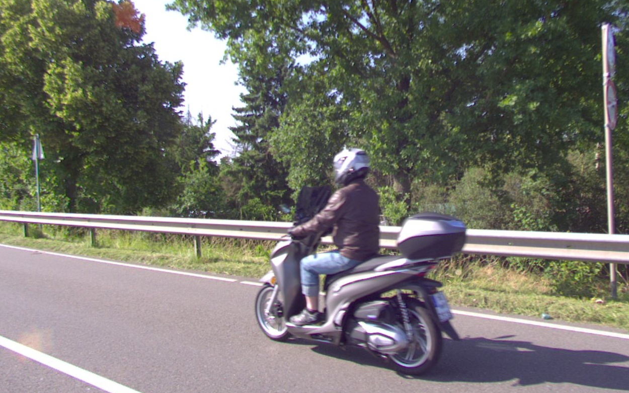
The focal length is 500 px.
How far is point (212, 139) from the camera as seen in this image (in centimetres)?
4478

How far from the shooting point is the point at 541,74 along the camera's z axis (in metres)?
8.35

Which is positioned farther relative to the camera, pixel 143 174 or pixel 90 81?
pixel 143 174

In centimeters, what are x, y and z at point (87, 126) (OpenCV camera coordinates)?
(-729, -221, 1645)

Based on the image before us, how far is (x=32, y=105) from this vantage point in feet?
57.2

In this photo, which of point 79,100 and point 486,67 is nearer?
point 486,67

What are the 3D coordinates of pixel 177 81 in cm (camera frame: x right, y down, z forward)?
(-577, -475, 2138)

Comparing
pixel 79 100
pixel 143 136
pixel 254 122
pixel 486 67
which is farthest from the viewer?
pixel 254 122

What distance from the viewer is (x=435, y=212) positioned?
11.2ft

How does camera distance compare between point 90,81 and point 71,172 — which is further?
point 71,172

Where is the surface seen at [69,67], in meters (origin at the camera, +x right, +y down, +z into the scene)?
(-7.74, -3.98, 16.11)

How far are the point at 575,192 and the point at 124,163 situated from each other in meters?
14.8

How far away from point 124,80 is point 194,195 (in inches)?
449

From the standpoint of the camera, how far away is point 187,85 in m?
21.8

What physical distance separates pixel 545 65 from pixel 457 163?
2.20 metres

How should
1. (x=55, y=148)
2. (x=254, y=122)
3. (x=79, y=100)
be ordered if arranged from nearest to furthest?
(x=79, y=100)
(x=55, y=148)
(x=254, y=122)

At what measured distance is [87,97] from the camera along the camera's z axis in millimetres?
16399

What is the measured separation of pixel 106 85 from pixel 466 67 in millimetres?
12484

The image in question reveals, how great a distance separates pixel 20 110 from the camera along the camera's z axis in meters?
20.0

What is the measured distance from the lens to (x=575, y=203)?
48.6 ft

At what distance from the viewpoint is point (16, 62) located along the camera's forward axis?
18009mm

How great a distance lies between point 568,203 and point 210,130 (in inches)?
1412

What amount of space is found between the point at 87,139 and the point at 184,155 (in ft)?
107
